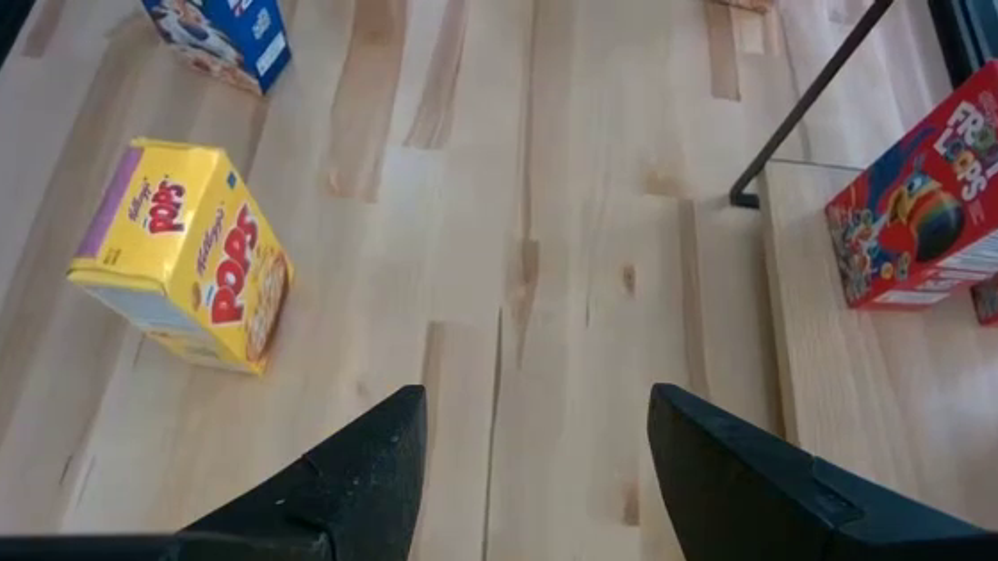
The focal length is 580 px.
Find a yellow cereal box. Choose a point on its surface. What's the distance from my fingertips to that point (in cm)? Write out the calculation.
Where the fingertips would meet: at (555, 415), depth ≈ 10.9 cm
Yellow cereal box: at (182, 260), depth ≈ 23.7 cm
Forward = object depth − fingertip depth = 23.7 − 10.9 = 12.8 cm
Right of the fingertips ≈ -14.1 cm
Down from the fingertips ≈ -4.1 cm
Distance = √(forward² + right² + down²) = √(12.8² + (-14.1)² + (-4.1)²) = 19.5 cm
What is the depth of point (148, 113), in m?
0.40
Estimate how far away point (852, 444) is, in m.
0.31
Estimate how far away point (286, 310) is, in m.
0.35
